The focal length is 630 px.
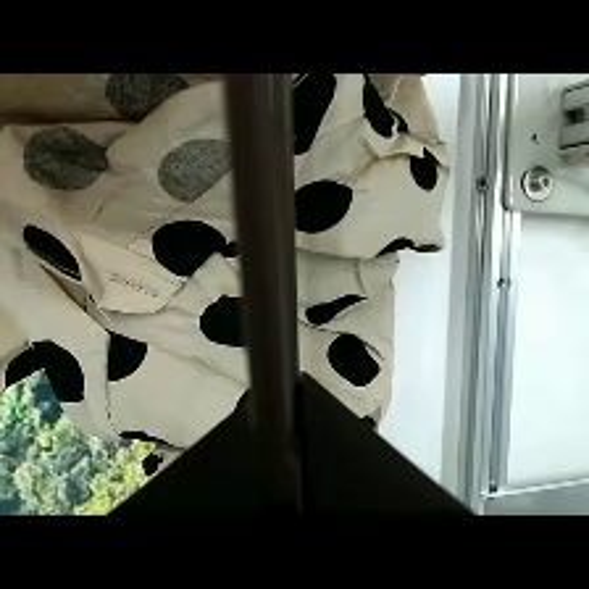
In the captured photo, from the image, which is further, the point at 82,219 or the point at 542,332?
the point at 542,332

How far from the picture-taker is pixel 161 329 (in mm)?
251

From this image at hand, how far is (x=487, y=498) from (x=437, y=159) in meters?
0.193

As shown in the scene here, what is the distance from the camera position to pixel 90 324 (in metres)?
0.244

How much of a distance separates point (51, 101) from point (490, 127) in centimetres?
22.9

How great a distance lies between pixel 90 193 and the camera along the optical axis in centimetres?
23.4

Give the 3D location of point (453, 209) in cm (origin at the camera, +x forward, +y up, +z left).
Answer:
(34.2, 5.2, -9.7)

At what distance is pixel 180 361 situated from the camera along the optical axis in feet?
0.843

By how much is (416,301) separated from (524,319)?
2.88 inches

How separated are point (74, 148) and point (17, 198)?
0.028 meters

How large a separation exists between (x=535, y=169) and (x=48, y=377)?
27.2cm

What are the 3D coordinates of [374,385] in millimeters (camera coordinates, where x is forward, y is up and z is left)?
(299, -38, -47)

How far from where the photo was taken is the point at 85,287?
0.241m

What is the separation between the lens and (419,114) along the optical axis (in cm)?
30.3

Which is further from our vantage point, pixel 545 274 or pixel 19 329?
pixel 545 274

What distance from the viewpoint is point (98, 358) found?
0.247 metres

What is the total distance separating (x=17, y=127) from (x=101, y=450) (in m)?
0.137

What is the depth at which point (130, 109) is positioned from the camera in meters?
0.234

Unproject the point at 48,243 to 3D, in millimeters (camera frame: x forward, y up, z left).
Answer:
(236, 23, 84)

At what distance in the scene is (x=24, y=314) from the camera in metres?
0.241
